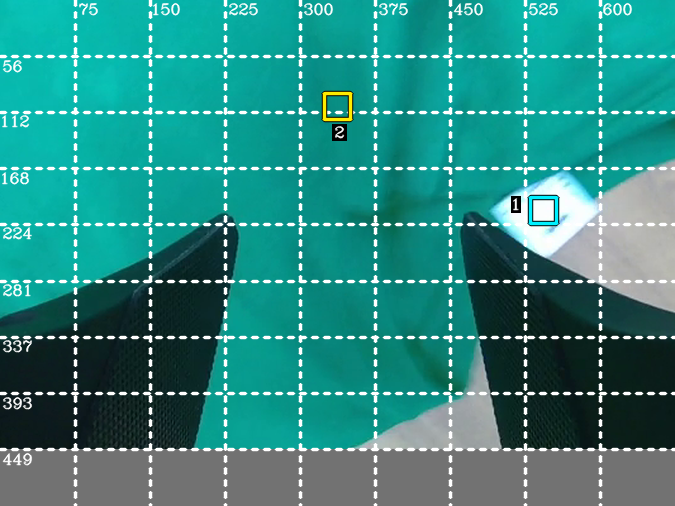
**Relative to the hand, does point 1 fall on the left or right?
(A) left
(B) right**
B

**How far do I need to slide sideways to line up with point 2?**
left by 0.006 m

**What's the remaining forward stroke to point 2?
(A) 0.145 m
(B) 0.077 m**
B

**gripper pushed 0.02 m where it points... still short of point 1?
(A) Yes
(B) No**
A

